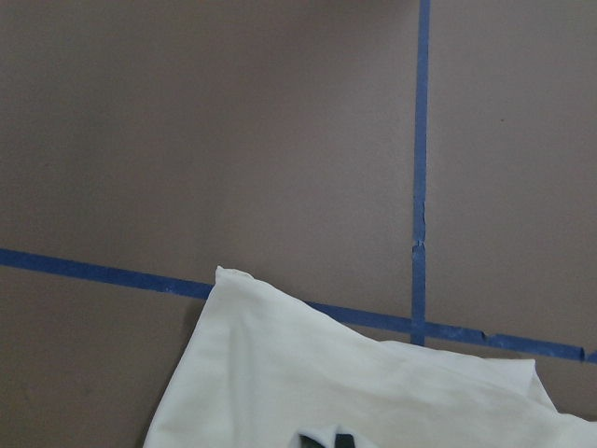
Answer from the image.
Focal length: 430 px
How far back from the lens is point column 538, row 392 (inches)? Return JSON.
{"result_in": 11.4}
How far back from the lens is point column 242, row 99 (inches)? Return JSON.
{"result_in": 13.1}
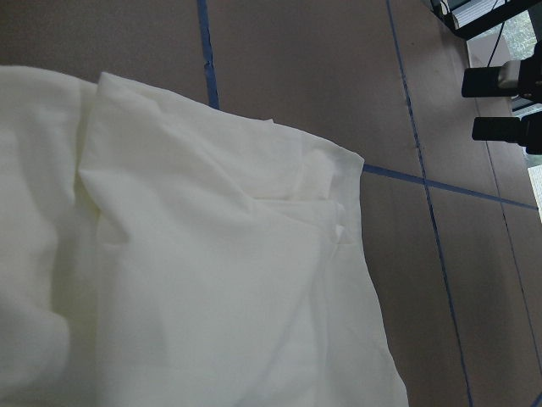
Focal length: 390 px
How far back from the lens is point column 430, row 356 (inches)? Return JSON.
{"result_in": 18.9}
How far back from the lens is point column 440, row 240 (inches)? Return JSON.
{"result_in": 23.1}
